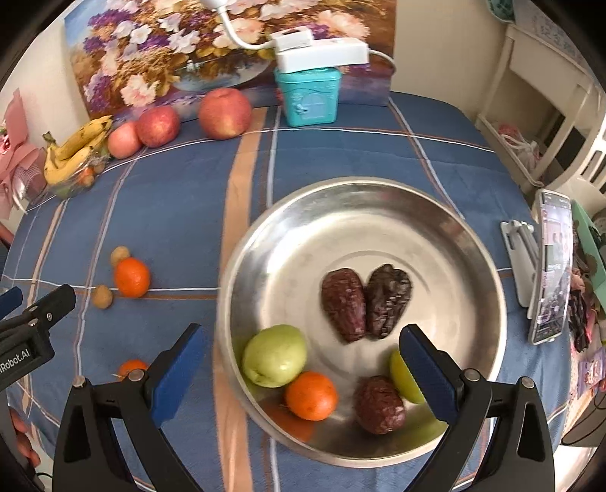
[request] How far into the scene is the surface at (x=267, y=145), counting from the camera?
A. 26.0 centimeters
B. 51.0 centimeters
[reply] A
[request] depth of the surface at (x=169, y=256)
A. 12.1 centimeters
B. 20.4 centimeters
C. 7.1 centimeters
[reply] B
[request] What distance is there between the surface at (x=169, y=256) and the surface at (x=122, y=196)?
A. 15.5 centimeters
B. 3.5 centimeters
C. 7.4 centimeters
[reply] A
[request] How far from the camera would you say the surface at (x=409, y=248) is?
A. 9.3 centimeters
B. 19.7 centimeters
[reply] B
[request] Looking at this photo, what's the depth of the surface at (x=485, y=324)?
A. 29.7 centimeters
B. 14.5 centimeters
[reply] B
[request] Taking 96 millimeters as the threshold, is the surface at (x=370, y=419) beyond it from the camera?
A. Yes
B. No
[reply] A
